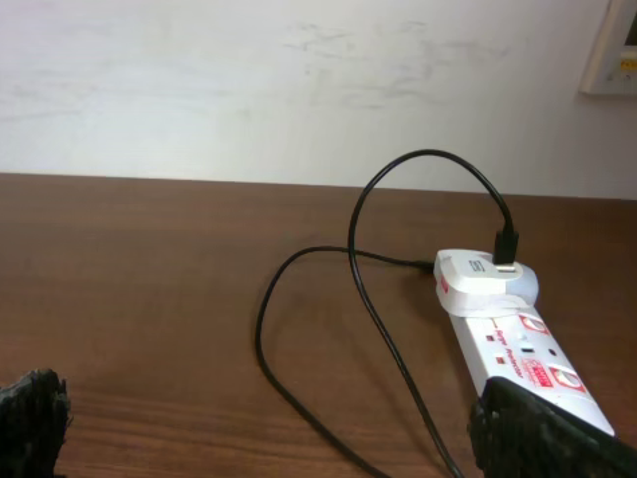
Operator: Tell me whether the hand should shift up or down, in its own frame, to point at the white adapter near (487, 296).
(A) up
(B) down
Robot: B
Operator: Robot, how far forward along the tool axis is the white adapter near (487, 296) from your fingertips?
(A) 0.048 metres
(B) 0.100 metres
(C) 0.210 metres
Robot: C
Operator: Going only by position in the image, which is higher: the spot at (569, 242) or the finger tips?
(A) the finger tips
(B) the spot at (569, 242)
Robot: B
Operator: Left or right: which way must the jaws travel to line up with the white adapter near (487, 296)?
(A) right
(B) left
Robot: A
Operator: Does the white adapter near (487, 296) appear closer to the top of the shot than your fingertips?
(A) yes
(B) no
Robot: A
